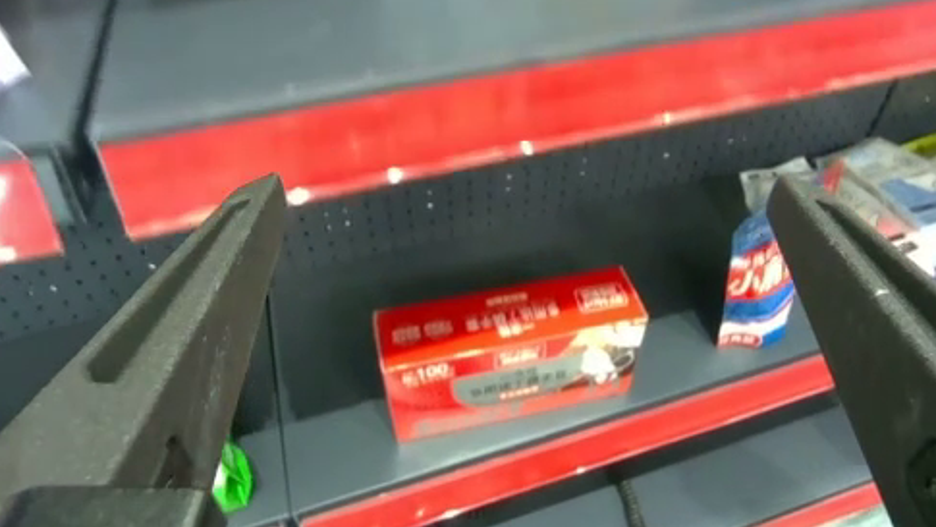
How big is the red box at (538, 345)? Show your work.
Physical span: about 23.8 cm
Opposite edges: (385, 376), (646, 324)
Span in pixels = sqrt((646 - 385)^2 + (376 - 324)^2) = 266 px
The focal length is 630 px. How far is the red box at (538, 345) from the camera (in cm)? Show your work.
Distance = focal length * physical span / span in pixels = 630 * 23.8 / 266 = 56.4 cm
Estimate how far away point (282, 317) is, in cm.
74.0
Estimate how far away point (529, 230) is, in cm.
83.2
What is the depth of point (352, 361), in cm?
68.8
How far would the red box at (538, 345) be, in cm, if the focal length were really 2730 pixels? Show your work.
Distance = focal length * physical span / span in pixels = 2730 * 23.8 / 266 = 244.3 cm
